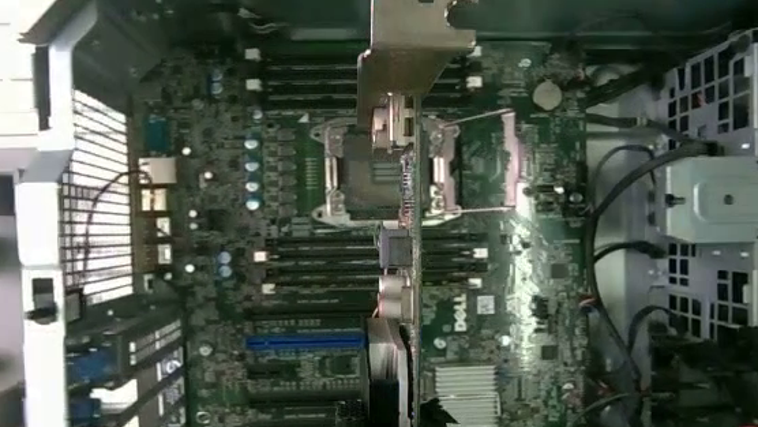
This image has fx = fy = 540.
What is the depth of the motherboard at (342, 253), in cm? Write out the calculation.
True size ≈ 28.9 cm
Edge pixels: (160, 256), (580, 251)
Size in the image = √((580 − 160)² + (256 − 251)²) = 420 px
Distance = focal length × true size ÷ size in the image = 540 × 28.9 ÷ 420 = 37.2 cm
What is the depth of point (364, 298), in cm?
37.3
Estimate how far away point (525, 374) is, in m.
0.381
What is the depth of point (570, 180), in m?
0.376
